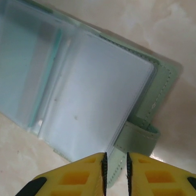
To line the gripper up with the teal-green card at (51, 65), it should move 5.1 centimetres left and 4.2 centimetres up.
Looking down the gripper's axis, the fingertips are behind the teal-green card at (51, 65) by 5.4 centimetres.
